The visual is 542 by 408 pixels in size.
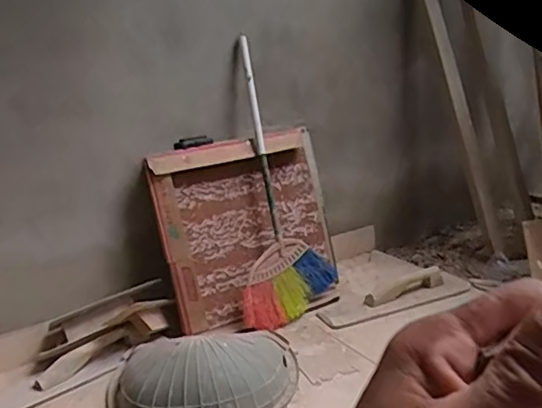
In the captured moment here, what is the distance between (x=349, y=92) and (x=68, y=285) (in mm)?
1241

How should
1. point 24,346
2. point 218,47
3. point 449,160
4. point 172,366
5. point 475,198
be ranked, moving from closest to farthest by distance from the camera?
point 172,366
point 24,346
point 218,47
point 475,198
point 449,160

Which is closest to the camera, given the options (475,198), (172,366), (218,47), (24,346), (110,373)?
(172,366)

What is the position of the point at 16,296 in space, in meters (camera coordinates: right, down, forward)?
(-0.657, 0.240, 1.466)

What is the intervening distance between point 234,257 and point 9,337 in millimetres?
624

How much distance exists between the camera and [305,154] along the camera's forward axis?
175.3cm

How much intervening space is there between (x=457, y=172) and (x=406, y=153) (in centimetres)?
21.3

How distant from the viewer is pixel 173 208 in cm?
155.4

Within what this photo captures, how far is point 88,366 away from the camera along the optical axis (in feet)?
4.564

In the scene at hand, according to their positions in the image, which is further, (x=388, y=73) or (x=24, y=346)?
(x=388, y=73)

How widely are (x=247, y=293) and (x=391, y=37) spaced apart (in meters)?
1.213

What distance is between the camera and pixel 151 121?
1585mm

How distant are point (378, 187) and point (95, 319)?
1268 mm

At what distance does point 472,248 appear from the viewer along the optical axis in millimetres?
1990

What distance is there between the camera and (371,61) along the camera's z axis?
2171 millimetres

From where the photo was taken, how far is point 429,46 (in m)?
2.155

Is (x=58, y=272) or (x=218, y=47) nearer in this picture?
(x=58, y=272)

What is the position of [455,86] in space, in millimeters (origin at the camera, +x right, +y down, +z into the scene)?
(639, -409, 1968)

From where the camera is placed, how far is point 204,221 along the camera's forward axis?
1601 millimetres

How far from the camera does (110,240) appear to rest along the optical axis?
1.595 meters

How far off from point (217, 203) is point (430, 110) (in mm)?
1023

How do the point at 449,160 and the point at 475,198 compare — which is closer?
the point at 475,198

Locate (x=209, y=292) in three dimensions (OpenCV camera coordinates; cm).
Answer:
(-16.9, 24.2, 155.3)
